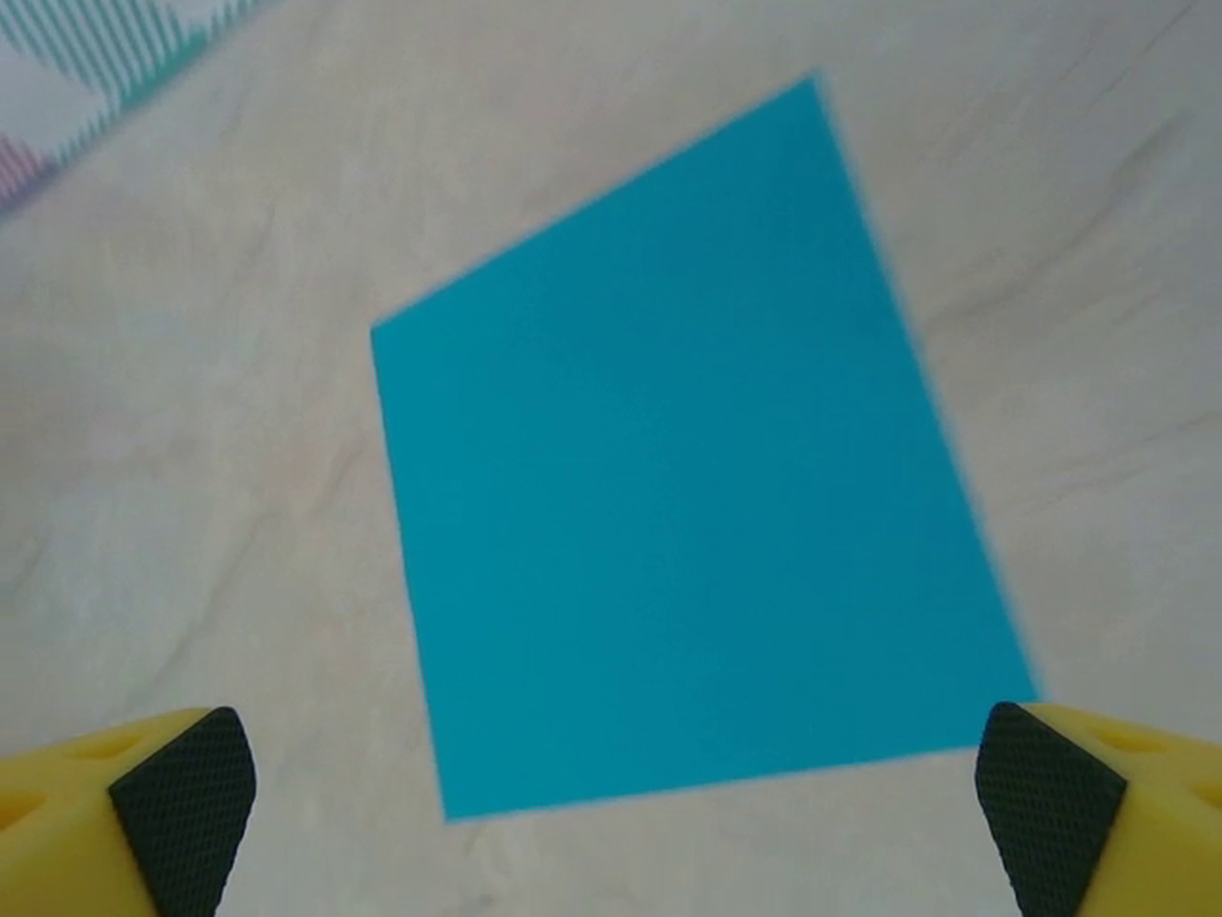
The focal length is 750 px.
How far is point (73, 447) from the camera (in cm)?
43.4
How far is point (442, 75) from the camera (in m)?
0.313
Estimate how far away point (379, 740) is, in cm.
28.6
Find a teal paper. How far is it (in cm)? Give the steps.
Pixel: (694, 553)
Edge pixels: (551, 228), (750, 775)
Size in pixels = sqrt((750 - 551)**2 + (775 - 228)**2) = 582 px
Physical size ~ 19.4 cm
Depth = focal length * physical size / size in pixels = 750 * 19.4 / 582 = 25.0 cm
